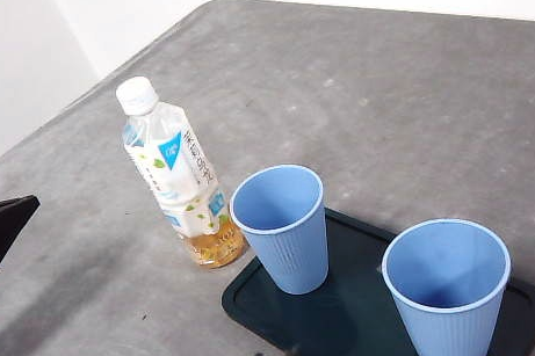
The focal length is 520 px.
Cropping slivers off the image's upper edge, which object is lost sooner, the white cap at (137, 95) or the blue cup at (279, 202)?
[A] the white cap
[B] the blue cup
A

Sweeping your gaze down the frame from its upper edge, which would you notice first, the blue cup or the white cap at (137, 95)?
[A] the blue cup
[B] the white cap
B

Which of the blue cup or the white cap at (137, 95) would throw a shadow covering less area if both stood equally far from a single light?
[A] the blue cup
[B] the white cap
B

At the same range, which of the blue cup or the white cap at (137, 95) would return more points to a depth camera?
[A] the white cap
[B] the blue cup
B

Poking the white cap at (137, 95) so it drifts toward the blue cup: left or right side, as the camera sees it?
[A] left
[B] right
A

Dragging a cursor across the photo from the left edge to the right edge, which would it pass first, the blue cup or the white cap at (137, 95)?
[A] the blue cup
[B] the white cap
B

